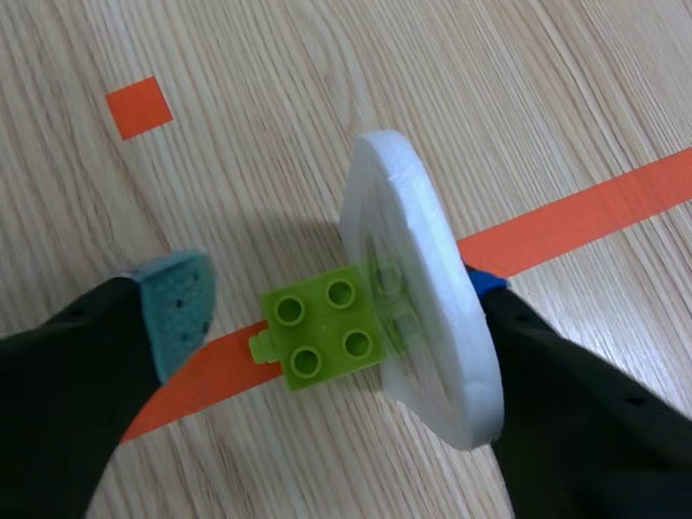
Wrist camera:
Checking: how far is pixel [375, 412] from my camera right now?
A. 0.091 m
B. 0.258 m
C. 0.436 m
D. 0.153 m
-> D.
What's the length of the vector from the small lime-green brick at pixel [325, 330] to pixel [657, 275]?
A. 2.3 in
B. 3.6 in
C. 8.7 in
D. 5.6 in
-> D.
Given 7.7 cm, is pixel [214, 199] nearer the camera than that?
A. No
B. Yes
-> A.
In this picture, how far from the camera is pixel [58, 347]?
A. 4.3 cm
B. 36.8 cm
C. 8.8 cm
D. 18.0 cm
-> C.
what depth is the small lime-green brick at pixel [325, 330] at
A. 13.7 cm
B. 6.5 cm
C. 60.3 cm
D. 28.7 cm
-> A.
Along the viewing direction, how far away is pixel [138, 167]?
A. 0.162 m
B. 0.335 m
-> A.
